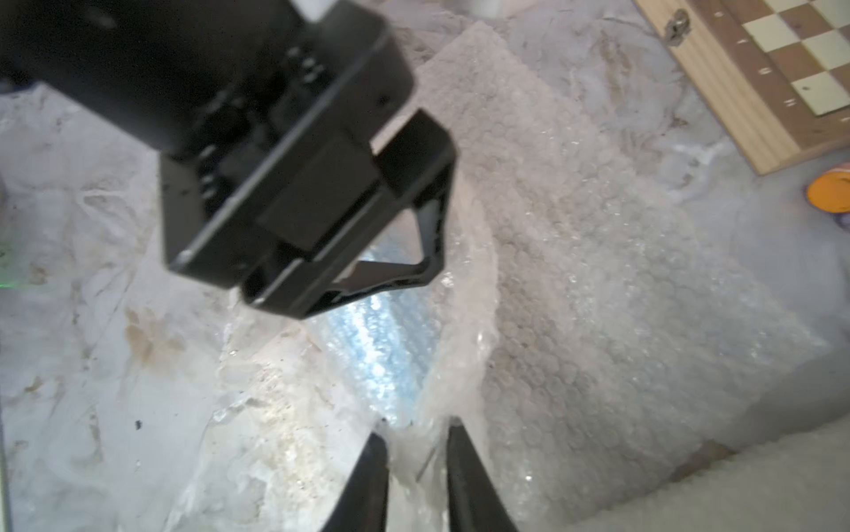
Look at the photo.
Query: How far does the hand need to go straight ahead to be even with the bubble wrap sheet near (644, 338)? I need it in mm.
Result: Roughly 84 mm.
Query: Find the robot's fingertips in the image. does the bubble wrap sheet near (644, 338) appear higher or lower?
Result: Higher.
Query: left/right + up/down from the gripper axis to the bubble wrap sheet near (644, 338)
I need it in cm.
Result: 13.8 cm right, 3.3 cm down.
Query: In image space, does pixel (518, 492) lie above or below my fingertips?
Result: Below.
